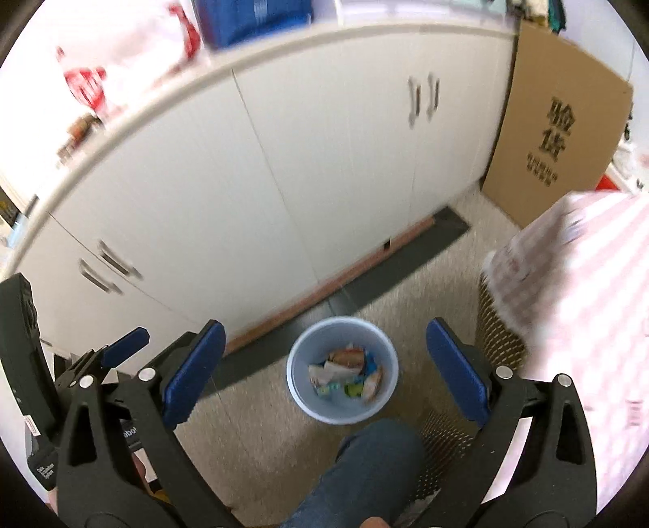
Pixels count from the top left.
Q: I'm trying to figure out if the point at (x=117, y=304) or the point at (x=233, y=443) is closer to the camera. Which?
[A] the point at (x=233, y=443)
[B] the point at (x=117, y=304)
A: B
Q: I'm trying to figure out if the point at (x=405, y=196) or the point at (x=371, y=146) is closer to the camera. Which?
[A] the point at (x=405, y=196)
[B] the point at (x=371, y=146)
A: B
Q: I'm trying to figure out if the point at (x=375, y=355) or the point at (x=402, y=96) is closer to the camera. Which?
[A] the point at (x=402, y=96)
[B] the point at (x=375, y=355)
A: A
Q: So how far away from us is the point at (x=540, y=221) in this picture?
[A] 0.206 meters
[B] 0.329 meters
A: A
Q: Length of the straight line joining the point at (x=117, y=304) and the point at (x=402, y=96)?
[A] 0.799 meters
[B] 1.480 meters
[C] 0.431 meters
[D] 2.742 meters
A: A
